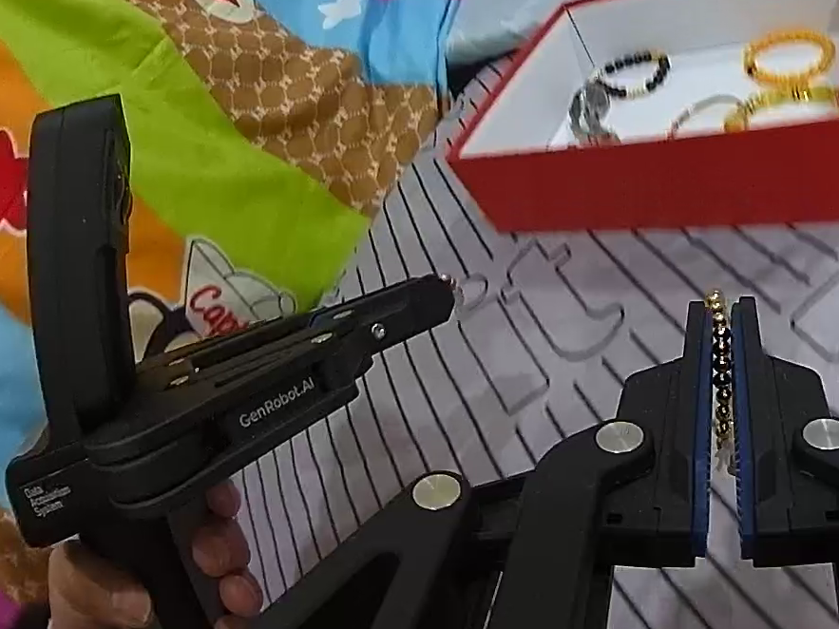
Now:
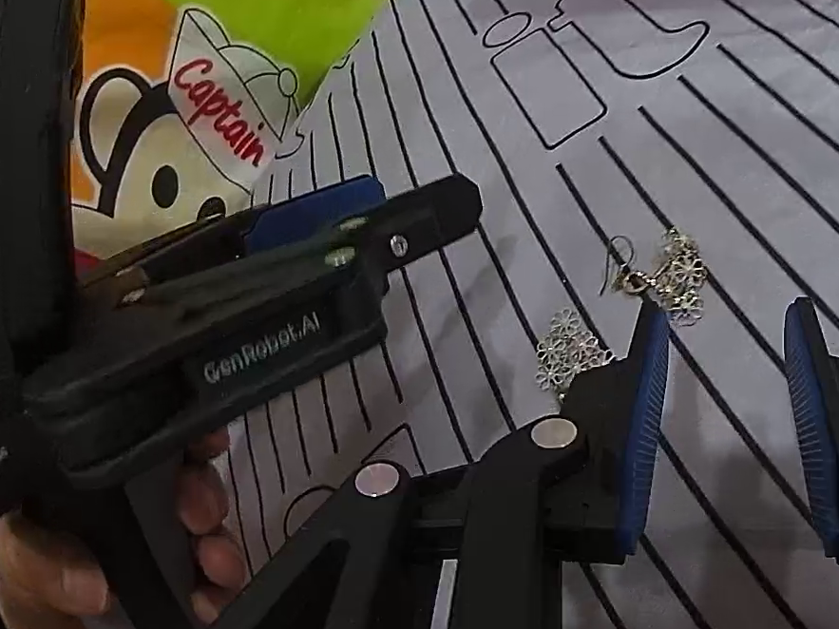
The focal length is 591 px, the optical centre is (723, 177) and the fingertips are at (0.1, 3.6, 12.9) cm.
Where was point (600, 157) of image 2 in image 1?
[546, 424]
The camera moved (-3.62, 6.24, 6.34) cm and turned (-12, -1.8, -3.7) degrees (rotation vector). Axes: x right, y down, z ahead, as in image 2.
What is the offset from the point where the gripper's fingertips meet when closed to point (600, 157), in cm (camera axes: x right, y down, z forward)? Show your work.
Match in image 1: (546, 424)
Lens distortion: too large to triangulate
Depth by eye ≈ 20.6 cm
Right of the camera = (x - centre x) * depth / focal length = (600 - 723) * 20.6 / 591 = -4.3 cm
Down from the camera = (y - centre y) * depth / focal length = (157 - 177) * 20.6 / 591 = -0.7 cm
From the fingertips = (right, down, depth) - fingertips = (-4.3, -0.7, 20.6) - (0.1, 3.6, 12.9) = (-4.4, -4.3, 7.7) cm
Is that point where the fingertips would close? no
